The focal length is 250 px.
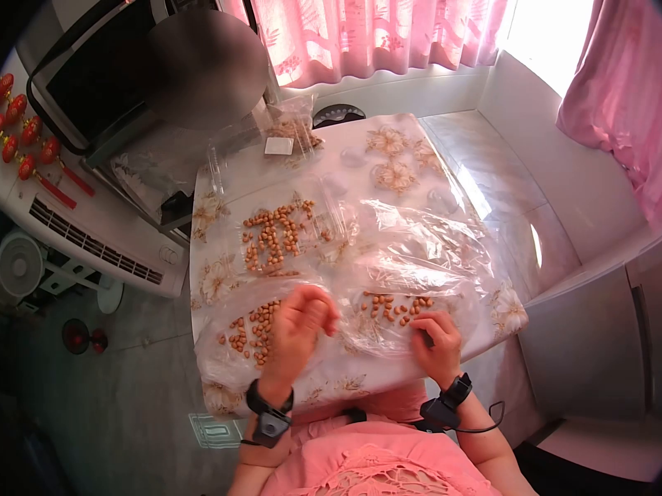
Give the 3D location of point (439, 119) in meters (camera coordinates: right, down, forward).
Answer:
(0.649, -0.784, 1.300)

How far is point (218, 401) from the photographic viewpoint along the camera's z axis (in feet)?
1.290

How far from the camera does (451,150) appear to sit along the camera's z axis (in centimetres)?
120.3

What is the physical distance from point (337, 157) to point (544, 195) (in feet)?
4.079

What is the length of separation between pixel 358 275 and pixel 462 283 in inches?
6.43

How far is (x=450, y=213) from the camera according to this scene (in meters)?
0.474

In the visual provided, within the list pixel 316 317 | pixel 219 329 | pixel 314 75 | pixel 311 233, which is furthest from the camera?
pixel 314 75

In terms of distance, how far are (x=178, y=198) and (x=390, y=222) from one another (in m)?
0.691

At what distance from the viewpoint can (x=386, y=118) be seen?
1.967ft

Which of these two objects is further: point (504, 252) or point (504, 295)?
point (504, 252)

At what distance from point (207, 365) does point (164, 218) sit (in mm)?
608

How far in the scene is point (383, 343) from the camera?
0.399m

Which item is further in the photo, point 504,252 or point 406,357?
point 504,252

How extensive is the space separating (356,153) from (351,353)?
1.422 feet

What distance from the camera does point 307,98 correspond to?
1.723 ft

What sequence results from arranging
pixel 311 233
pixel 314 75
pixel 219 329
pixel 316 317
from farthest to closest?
pixel 314 75, pixel 311 233, pixel 219 329, pixel 316 317

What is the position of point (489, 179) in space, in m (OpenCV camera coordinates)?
(0.833, -0.364, 1.113)

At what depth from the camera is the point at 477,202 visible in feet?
5.904

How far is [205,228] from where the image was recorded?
0.543 meters

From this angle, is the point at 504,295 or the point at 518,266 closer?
the point at 504,295

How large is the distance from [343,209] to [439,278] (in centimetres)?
21.8

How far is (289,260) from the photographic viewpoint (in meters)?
0.470

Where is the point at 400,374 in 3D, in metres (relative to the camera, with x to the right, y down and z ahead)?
(0.119, 0.224, 0.395)
